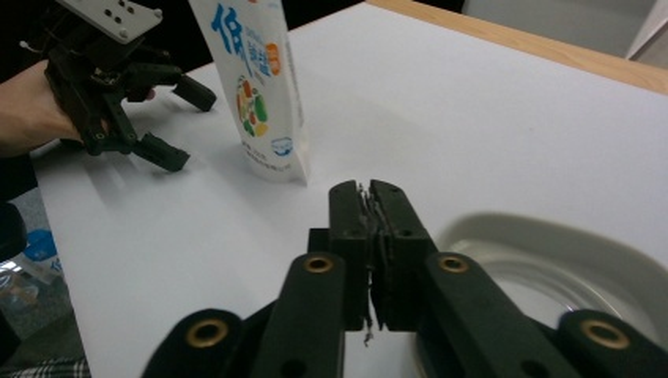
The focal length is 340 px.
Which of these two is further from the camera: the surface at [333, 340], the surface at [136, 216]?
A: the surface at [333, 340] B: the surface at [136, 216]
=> B
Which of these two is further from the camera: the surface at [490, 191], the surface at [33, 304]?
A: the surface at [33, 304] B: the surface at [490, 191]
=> A
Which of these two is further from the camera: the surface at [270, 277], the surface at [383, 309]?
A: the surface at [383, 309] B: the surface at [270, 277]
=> B
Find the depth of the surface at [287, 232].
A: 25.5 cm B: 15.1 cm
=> A
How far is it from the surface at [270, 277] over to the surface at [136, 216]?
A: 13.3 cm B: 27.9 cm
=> A
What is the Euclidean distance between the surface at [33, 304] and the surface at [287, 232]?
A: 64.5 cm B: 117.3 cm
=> B
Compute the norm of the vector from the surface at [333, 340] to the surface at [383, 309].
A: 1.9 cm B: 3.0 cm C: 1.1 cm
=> B
